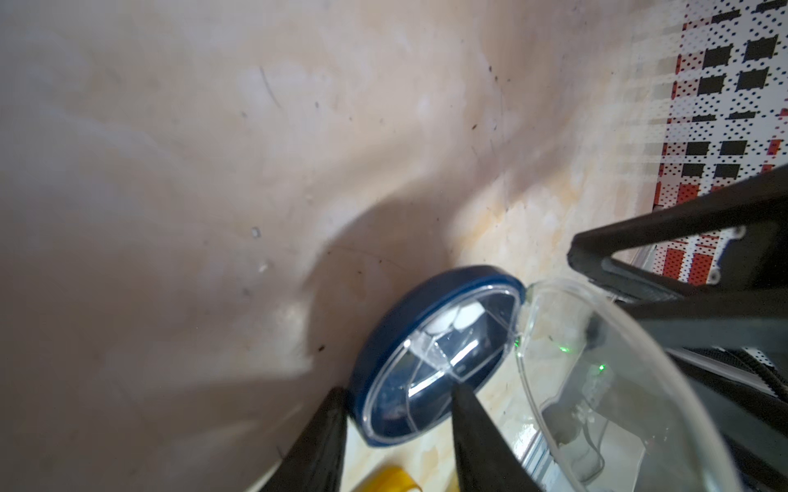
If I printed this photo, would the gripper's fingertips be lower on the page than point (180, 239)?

Yes.

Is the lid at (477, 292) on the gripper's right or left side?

right

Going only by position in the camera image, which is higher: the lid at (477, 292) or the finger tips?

In the camera image, the lid at (477, 292) appears higher than the finger tips.

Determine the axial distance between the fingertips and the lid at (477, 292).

1.2 centimeters more.

